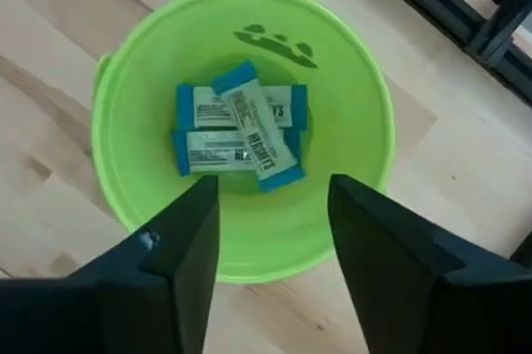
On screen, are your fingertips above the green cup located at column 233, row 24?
No.

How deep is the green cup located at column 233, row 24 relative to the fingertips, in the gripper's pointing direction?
Looks like 0.148 metres.

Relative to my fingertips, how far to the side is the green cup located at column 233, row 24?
0.019 metres to the left or so.

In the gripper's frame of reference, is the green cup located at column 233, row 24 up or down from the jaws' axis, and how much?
Move 0.029 metres up.

